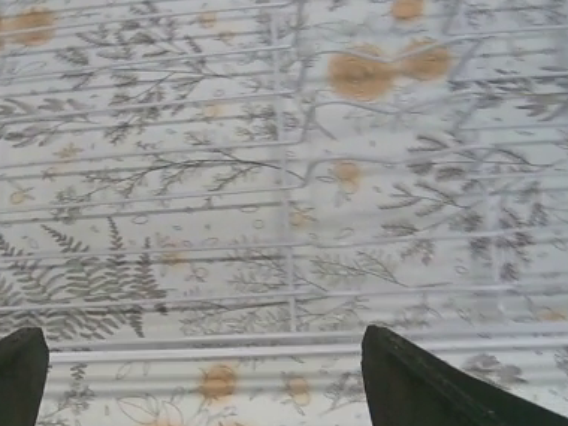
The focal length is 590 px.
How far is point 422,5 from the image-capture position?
0.399m

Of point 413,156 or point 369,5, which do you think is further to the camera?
point 369,5

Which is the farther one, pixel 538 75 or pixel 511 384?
pixel 538 75

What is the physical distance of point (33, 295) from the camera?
1.112 ft

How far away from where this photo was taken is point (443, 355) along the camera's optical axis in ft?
1.089

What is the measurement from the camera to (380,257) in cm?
34.9

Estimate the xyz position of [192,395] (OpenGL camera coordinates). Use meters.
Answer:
(-0.052, -0.103, -0.323)

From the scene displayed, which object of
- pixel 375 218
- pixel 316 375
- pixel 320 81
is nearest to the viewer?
pixel 316 375

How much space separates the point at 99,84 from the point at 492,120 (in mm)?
247

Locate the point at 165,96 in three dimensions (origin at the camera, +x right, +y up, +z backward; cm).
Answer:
(-7.7, 7.5, -38.0)

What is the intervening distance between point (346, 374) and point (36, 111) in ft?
0.844

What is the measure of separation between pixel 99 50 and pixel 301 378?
0.250 metres

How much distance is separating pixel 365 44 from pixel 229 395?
23.4cm

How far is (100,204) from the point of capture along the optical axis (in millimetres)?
355

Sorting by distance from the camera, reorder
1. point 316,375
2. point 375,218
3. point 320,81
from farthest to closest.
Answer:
point 320,81, point 375,218, point 316,375

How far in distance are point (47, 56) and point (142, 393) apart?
0.234 metres

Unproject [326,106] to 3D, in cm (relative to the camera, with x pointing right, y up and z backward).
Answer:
(2.5, 6.5, -37.7)

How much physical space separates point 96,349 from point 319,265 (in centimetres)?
14.0

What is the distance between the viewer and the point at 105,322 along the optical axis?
335mm

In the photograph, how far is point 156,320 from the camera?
13.20 inches

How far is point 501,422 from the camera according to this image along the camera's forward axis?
0.088m

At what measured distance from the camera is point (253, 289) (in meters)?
0.342

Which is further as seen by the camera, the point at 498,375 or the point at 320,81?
the point at 320,81
